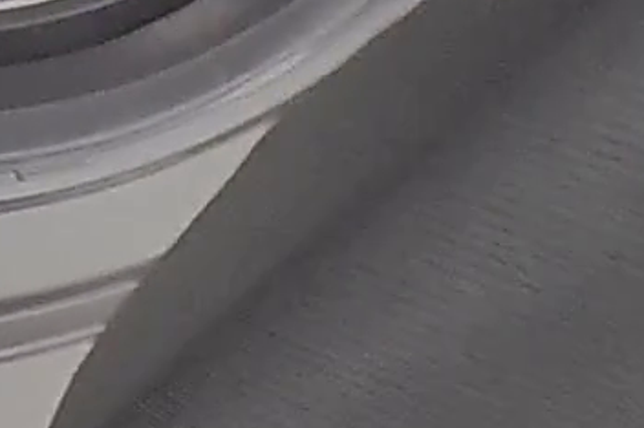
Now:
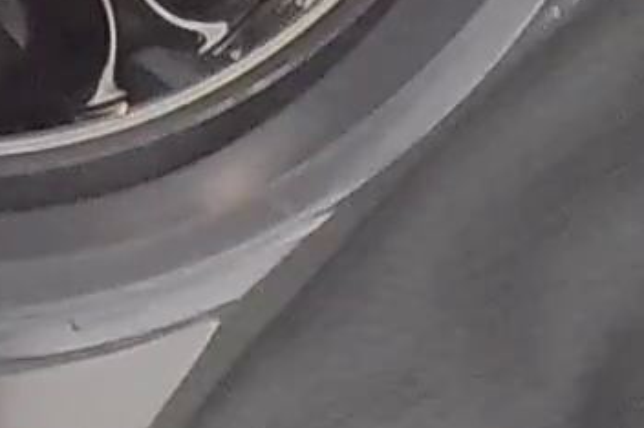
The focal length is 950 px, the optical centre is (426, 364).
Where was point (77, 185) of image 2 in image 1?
[14, 49]
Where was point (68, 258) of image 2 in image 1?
[16, 114]
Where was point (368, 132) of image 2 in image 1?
[295, 12]
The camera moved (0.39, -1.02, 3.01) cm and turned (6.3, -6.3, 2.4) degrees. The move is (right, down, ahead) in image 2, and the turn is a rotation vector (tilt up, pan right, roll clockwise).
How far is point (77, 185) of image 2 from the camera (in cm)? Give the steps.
Same point in image 1: (14, 49)
Lens distortion: too large to triangulate
Depth ≈ 28.0 cm
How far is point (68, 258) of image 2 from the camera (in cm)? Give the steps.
Same point in image 1: (16, 114)
Lens distortion: too large to triangulate
Depth ≈ 23.7 cm
